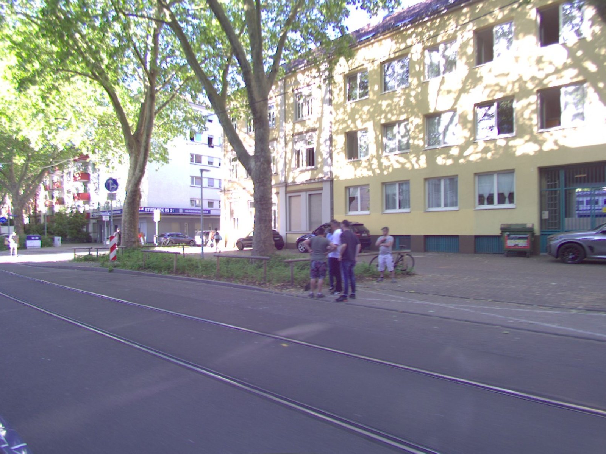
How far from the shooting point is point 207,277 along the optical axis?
497 inches

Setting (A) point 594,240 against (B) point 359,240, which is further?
(A) point 594,240

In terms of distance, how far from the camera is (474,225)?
19.1m

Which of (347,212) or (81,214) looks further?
(81,214)

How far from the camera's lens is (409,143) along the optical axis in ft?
70.0

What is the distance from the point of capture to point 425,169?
20776 millimetres

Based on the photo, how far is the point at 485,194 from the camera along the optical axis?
19216mm

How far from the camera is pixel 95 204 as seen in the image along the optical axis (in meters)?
52.3

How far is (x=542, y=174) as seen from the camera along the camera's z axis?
1804cm

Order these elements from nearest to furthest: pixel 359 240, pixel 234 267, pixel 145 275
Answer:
1. pixel 359 240
2. pixel 234 267
3. pixel 145 275

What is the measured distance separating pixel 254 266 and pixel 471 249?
11.9 metres

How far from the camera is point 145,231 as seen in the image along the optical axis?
138 ft

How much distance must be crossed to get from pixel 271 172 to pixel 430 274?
6438 mm

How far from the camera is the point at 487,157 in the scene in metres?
18.8

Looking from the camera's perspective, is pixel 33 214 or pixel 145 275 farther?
pixel 33 214

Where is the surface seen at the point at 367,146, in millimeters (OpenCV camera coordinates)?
(3967, -4851, 23657)

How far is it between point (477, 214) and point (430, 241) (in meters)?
2.79

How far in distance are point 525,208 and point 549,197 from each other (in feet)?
3.67

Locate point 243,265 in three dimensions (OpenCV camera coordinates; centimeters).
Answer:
(-225, 141, 1423)

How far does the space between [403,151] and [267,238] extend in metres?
11.6

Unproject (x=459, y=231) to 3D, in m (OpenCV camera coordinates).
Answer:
(7.98, 0.24, 19.61)

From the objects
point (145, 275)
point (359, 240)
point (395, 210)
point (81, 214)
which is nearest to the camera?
point (359, 240)

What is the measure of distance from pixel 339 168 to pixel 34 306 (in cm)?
1922
